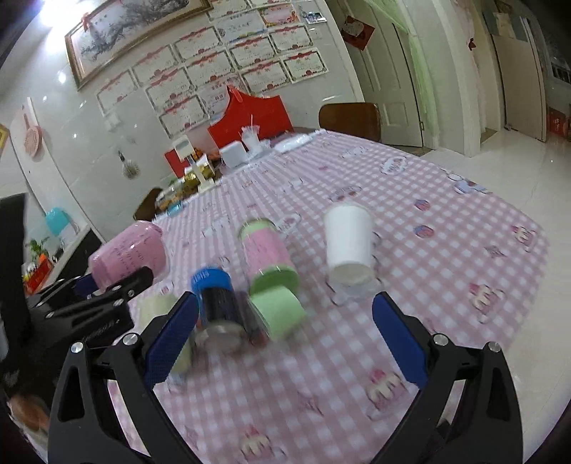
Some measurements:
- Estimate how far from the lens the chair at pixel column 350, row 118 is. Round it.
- about 32 inches
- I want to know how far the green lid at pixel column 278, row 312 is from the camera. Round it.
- about 9 inches
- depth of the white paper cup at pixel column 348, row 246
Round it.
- about 10 inches
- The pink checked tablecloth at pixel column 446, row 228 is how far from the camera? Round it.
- about 10 inches
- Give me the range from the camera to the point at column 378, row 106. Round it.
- about 76 inches
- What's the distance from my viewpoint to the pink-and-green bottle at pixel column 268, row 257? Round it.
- about 11 inches
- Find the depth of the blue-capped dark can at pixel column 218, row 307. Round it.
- about 10 inches
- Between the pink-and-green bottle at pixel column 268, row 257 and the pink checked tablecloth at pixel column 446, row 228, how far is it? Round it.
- about 10 inches
